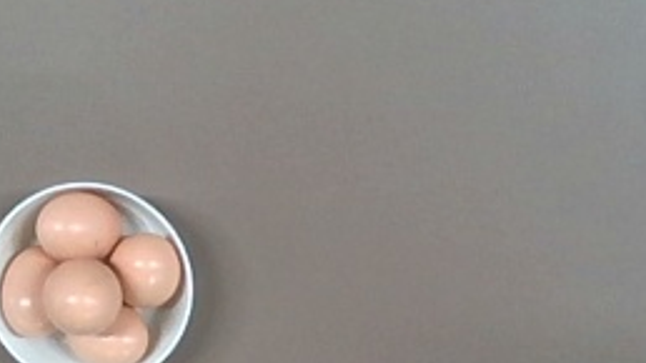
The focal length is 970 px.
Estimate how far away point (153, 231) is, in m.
0.564
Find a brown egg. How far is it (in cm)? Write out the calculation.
Pixel: (78, 224)
Edge pixels: (36, 227), (121, 221)
Span in pixels = sqrt((121 - 36)**2 + (227 - 221)**2) = 85 px
Physical span ~ 4.7 cm
Distance from the camera = focal length * physical span / span in pixels = 970 * 4.7 / 85 = 53.6 cm
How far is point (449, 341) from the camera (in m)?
0.597
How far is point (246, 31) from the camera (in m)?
0.555
